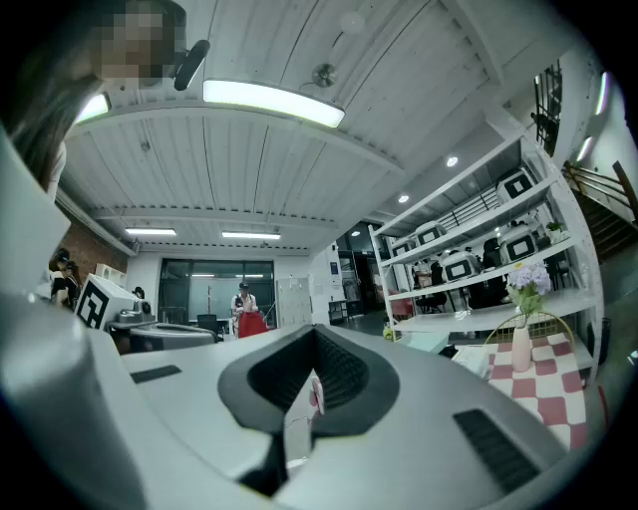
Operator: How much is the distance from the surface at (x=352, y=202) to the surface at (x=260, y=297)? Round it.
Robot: Around 384 cm.
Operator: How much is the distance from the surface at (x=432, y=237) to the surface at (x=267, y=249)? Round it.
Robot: Around 454 cm.
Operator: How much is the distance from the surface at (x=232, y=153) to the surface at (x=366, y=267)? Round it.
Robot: Around 590 cm.
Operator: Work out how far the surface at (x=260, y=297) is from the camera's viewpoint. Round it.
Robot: The surface at (x=260, y=297) sits about 455 cm away.
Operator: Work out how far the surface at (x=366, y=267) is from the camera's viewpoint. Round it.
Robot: Approximately 621 cm.
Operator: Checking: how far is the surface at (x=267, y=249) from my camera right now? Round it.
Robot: Around 489 cm.
